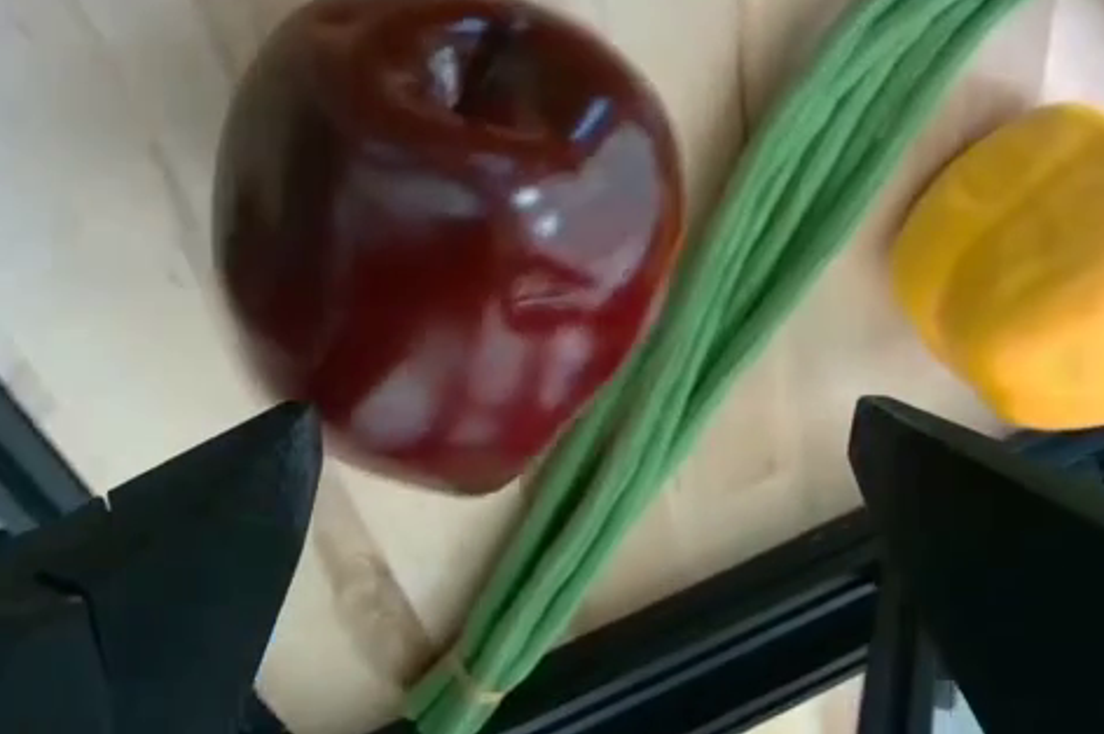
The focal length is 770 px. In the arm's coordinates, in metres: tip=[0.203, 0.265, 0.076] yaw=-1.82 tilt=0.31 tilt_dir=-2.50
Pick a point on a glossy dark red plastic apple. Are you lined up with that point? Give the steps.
Glossy dark red plastic apple: pixel (452, 199)
Going straight down, the gripper lands at: (583, 396)
Offset right in the picture ~ -0.019 m
Offset up in the picture ~ 0.032 m
Picture right, in the arm's axes = (cos(yaw), sin(yaw)) = (cos(-1.82), sin(-1.82)) = (-0.247, -0.969)
Picture up, in the arm's axes = (-sin(yaw), cos(yaw)) = (0.969, -0.247)
Move = offset right * picture right + offset up * picture up = -0.019 * (-0.247, -0.969) + 0.032 * (0.969, -0.247) = (0.036, 0.011) m
Target = tip + move = (0.203, 0.265) + (0.036, 0.011) = (0.239, 0.276) m
Distance to move = sqrt(0.036**2 + 0.011**2) = 0.038 m
Lined up (within 0.02 m)? 0.038 >= 0.02, so no
